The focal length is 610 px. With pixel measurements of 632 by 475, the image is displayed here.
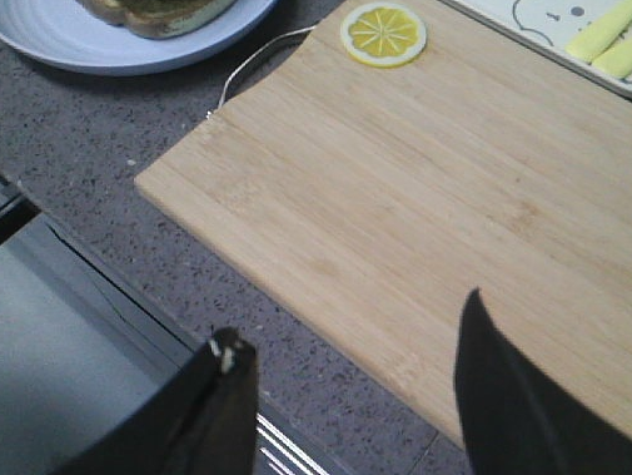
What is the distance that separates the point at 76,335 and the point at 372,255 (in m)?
1.012

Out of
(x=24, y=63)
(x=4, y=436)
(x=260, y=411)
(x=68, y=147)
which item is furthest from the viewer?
(x=4, y=436)

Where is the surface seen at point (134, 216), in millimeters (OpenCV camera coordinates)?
(-105, -13, 362)

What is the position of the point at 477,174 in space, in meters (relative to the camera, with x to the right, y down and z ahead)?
(0.094, -0.036, 0.354)

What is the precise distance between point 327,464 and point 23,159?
0.828ft

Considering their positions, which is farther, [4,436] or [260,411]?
[4,436]

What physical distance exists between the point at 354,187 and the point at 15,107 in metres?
0.228

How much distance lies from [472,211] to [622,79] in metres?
0.159

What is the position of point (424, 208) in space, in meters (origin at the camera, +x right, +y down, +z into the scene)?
(0.061, -0.016, 0.343)

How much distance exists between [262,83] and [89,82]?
0.119 m

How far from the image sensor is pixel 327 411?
30.8 centimetres

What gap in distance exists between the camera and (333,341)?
31.5 cm

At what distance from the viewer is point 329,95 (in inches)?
15.07

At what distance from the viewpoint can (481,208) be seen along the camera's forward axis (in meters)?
0.343

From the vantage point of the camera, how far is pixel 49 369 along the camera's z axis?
117.7 cm

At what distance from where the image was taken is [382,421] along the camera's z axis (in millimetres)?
306

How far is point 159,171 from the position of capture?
14.05 inches

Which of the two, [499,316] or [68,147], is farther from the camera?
[68,147]

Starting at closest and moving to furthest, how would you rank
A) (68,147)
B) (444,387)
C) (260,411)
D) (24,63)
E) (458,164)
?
(444,387)
(260,411)
(458,164)
(68,147)
(24,63)

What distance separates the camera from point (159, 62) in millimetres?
384

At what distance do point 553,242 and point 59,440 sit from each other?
40.70 inches

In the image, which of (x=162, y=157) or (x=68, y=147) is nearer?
(x=162, y=157)

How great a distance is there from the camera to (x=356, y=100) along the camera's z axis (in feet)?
1.250
